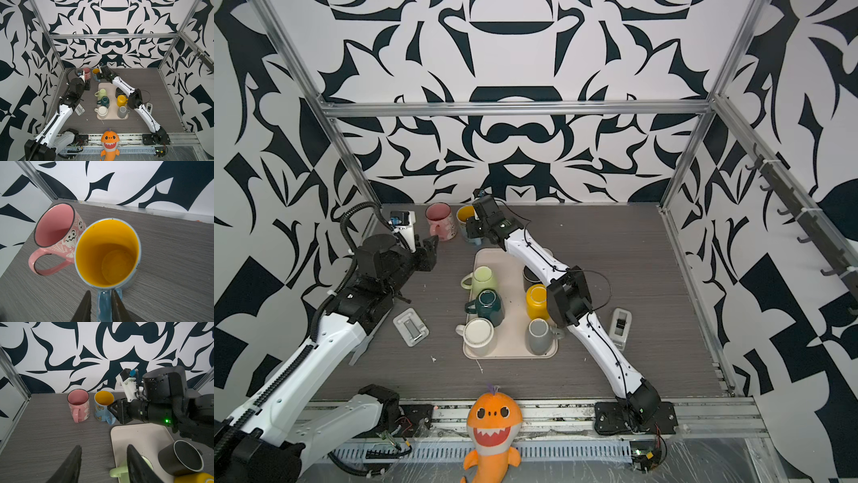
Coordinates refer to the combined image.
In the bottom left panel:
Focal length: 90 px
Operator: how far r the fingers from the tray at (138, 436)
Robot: ~35.6 centimeters
